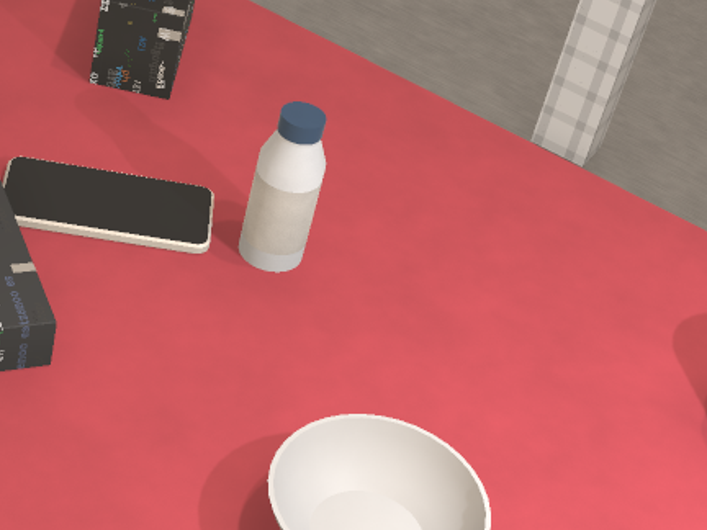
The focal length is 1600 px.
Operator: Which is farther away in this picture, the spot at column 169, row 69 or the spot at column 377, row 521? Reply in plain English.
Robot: The spot at column 169, row 69 is the more distant one.
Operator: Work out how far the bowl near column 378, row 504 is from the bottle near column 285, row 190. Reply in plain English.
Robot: Roughly 22.3 cm.
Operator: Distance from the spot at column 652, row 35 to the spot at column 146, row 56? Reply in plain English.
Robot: Straight line: 172.6 cm.
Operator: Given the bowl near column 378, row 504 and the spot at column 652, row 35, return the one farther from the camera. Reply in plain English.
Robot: That's the spot at column 652, row 35.
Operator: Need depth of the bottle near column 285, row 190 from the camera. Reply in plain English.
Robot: Close to 104.6 cm.
